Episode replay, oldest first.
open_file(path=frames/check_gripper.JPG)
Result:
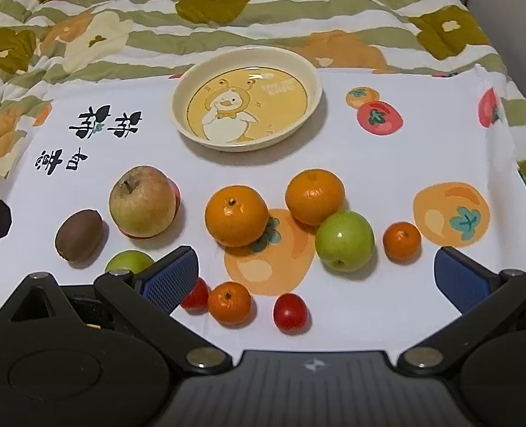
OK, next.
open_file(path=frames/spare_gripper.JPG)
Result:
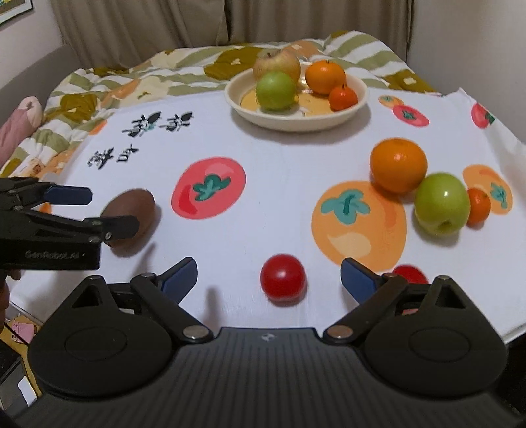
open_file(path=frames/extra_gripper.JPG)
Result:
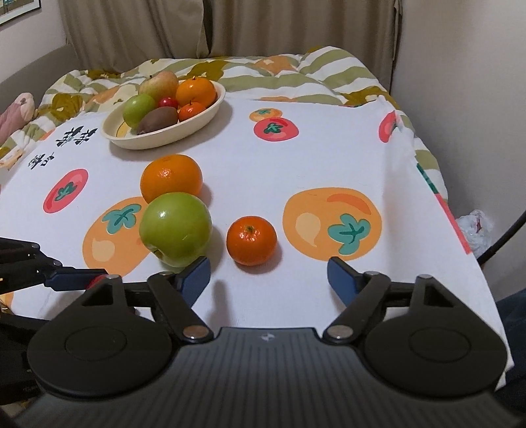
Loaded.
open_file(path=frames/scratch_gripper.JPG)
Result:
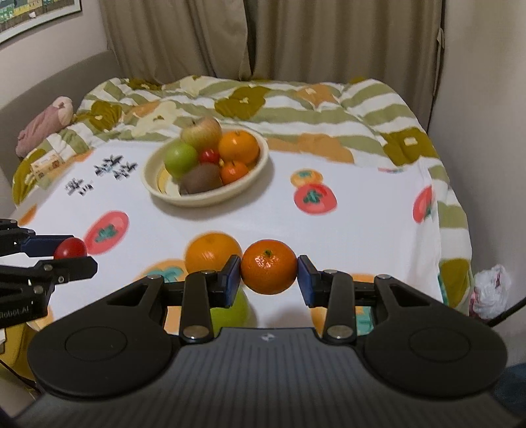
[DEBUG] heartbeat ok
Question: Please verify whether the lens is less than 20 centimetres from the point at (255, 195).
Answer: no

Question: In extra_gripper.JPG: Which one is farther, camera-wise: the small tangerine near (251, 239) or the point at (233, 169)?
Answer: the point at (233, 169)

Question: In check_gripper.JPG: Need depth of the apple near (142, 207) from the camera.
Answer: 34.9 centimetres

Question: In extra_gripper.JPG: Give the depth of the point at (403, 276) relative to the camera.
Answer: 14.1 centimetres

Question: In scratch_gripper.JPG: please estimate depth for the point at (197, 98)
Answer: 113.5 centimetres

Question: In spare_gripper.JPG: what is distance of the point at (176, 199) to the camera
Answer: 23.8 centimetres

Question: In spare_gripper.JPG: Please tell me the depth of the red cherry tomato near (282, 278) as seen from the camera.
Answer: 15.2 centimetres

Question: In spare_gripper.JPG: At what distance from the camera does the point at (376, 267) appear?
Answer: 17.3 centimetres

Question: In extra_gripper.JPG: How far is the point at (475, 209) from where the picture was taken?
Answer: 53.5 centimetres

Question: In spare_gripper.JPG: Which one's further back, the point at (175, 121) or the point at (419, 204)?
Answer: the point at (175, 121)

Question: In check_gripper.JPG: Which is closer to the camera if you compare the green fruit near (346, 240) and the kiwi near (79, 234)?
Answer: the green fruit

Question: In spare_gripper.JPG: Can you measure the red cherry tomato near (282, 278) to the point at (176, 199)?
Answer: 14.3 centimetres

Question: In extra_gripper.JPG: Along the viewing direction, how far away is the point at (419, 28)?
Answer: 72.4 centimetres

